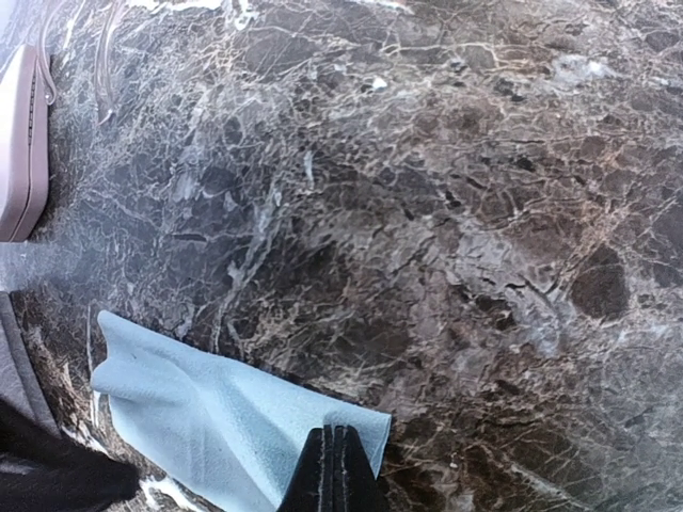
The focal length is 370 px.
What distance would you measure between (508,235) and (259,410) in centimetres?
8.9

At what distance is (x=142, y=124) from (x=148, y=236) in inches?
2.05

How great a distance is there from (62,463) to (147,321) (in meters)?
0.075

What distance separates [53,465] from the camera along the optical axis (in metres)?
0.064

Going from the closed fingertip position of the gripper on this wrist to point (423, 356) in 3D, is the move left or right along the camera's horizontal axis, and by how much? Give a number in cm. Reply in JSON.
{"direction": "right", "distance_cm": 2.3}

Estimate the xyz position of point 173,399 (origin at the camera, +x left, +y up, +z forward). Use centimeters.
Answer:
(6.1, -5.5, 12.6)

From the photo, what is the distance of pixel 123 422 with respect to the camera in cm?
14.3

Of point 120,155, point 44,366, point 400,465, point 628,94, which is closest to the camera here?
point 628,94

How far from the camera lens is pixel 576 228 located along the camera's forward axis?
0.073m

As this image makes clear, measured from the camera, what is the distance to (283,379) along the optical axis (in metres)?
0.106

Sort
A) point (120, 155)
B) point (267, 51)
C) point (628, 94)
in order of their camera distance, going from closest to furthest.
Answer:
point (628, 94) < point (267, 51) < point (120, 155)

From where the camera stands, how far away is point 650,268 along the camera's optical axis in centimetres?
6.4

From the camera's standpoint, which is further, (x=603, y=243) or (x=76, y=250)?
(x=76, y=250)

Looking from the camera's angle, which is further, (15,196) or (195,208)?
(15,196)

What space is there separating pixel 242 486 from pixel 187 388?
42mm

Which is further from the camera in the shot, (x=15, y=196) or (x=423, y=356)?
(x=15, y=196)

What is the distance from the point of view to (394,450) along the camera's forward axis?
3.58 inches

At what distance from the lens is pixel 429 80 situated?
0.291 feet

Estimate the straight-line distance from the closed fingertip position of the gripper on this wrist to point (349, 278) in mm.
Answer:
46

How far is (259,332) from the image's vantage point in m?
0.110

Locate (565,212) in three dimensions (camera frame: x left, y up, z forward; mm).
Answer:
(-55, 10, 74)

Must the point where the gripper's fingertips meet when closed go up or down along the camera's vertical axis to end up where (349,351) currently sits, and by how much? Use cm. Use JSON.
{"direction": "up", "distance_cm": 2.6}

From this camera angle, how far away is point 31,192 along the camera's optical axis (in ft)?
0.569

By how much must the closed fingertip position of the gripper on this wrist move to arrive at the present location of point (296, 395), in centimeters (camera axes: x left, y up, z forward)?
(1.1, 1.1, 0.9)

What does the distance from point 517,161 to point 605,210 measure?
0.99 inches

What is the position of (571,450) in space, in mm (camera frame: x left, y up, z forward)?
(-61, -49, 70)

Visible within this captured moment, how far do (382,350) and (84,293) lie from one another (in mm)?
157
